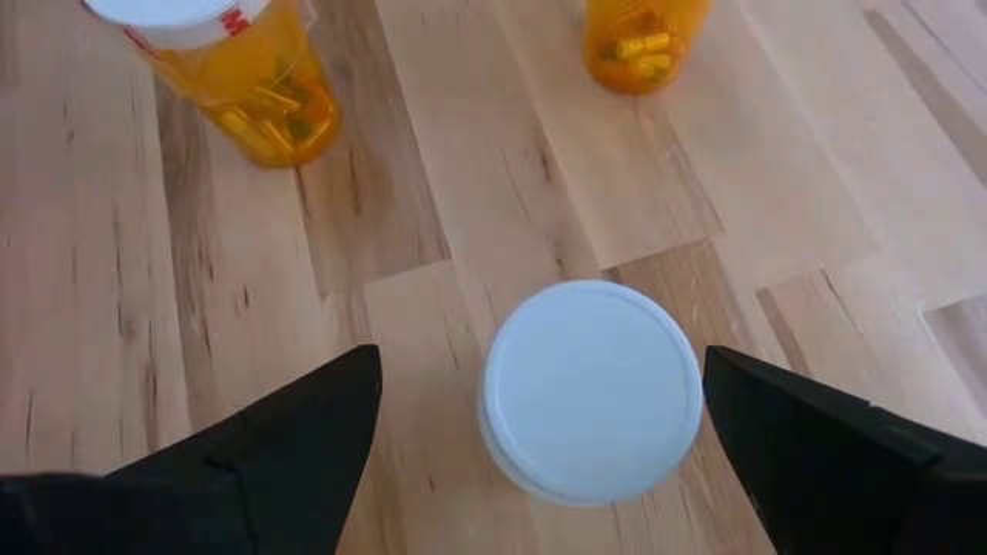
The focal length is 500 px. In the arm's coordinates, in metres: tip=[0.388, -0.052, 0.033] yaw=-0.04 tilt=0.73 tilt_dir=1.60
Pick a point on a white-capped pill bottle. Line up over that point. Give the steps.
White-capped pill bottle: pixel (594, 390)
Spot straight below the gripper: (550, 363)
Offset right in the picture: about 0.006 m
Offset up in the picture: about -0.011 m
Picture right, in the arm's axes = (cos(yaw), sin(yaw)) = (cos(-0.04), sin(-0.04)) = (0.999, -0.040)
Picture up, in the arm's axes = (-sin(yaw), cos(yaw)) = (0.040, 0.999)
Move = offset right * picture right + offset up * picture up = 0.006 * (0.999, -0.040) + (-0.011) * (0.040, 0.999) = (0.006, -0.011) m
Target = tip + move = (0.388, -0.052) + (0.006, -0.011) = (0.394, -0.063) m
Distance to move = sqrt(0.006^2 + (-0.011)^2) = 0.013 m
Lined up before the move (within 0.02 m)? 0.013 < 0.02, so yes
